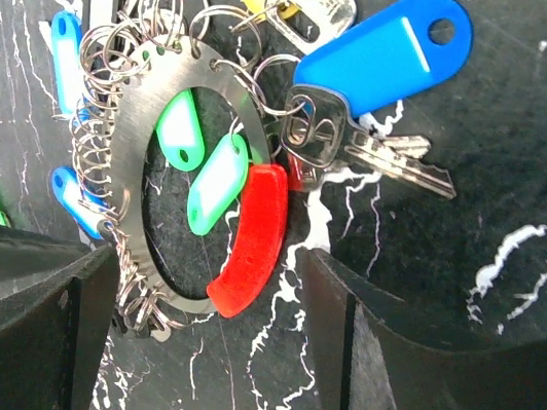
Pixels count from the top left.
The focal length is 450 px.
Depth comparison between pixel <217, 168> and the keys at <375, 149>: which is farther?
Between the keys at <375, 149> and pixel <217, 168>, the one that lies farther from the camera is pixel <217, 168>.
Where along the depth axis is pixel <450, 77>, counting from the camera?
Measured from the camera, pixel <450, 77> is 0.113 m away.
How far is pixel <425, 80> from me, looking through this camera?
The range from the camera to pixel <425, 80> is 0.114 m.
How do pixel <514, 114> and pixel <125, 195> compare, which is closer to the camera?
Of pixel <514, 114> and pixel <125, 195>, the one in front from the camera's view is pixel <514, 114>.
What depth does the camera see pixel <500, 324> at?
Pixel <500, 324> has a depth from the camera of 0.131 m.
